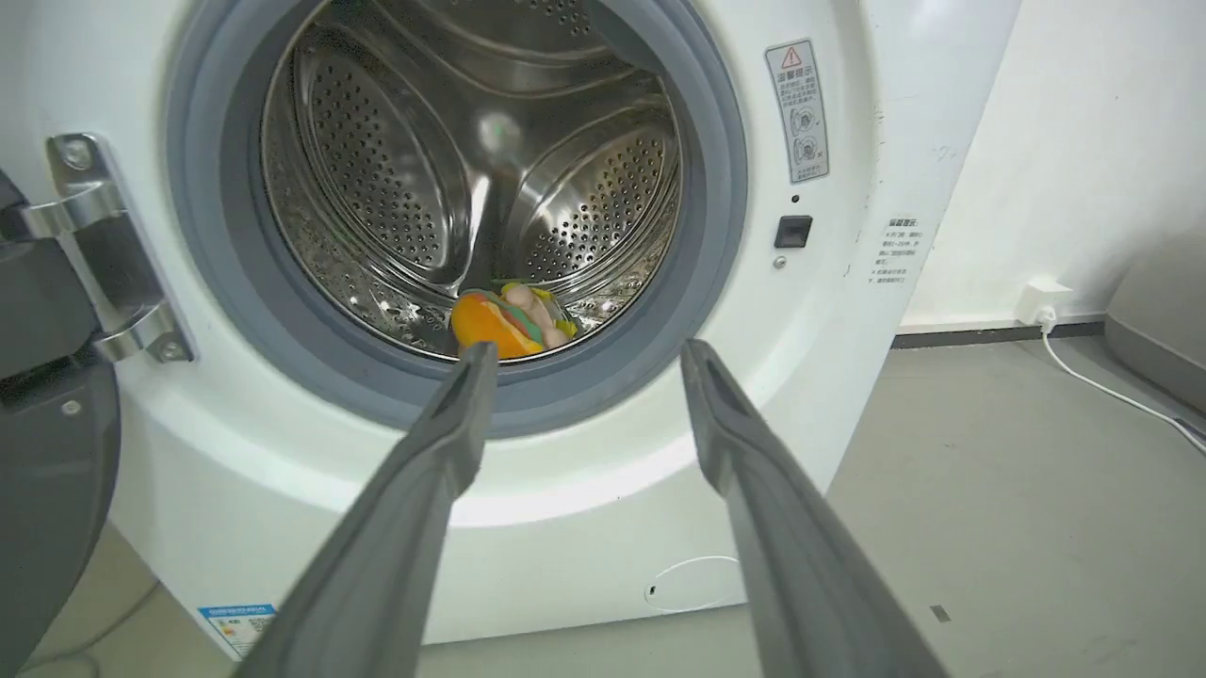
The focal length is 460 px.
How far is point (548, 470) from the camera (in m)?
0.398
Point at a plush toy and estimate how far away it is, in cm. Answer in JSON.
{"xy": [516, 318], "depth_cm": 51.8}
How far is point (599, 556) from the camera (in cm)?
44.3
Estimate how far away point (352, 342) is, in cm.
38.0
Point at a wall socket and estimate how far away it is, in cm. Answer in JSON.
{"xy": [1044, 293], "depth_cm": 99.7}
